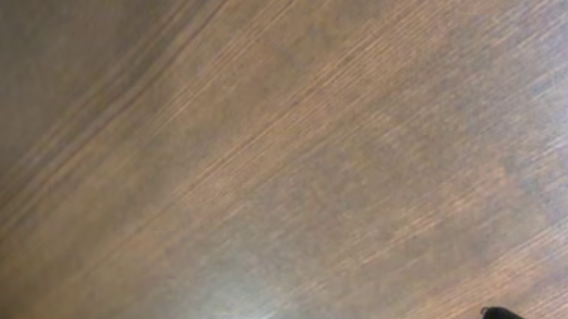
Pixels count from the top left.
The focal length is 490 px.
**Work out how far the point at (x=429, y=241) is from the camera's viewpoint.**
30.7 centimetres

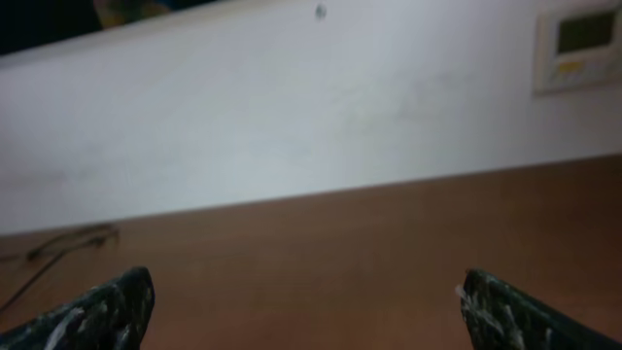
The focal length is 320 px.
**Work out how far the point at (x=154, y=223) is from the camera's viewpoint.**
68.7 centimetres

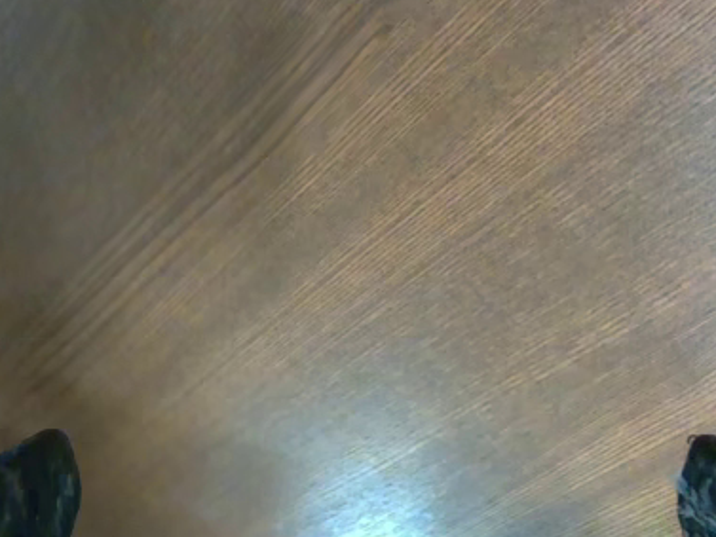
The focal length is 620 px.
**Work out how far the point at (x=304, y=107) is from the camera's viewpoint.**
31.6 centimetres

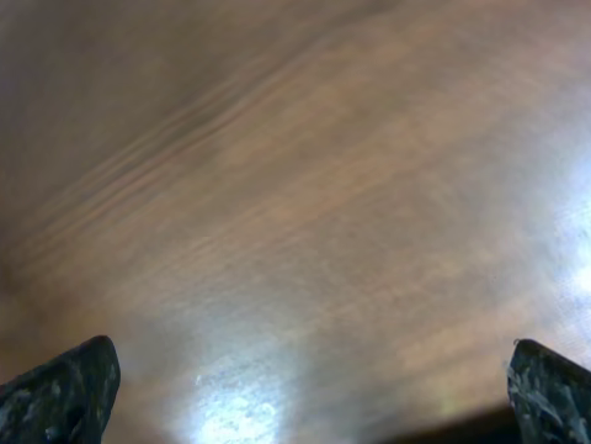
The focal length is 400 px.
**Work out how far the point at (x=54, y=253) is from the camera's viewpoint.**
39.2 centimetres

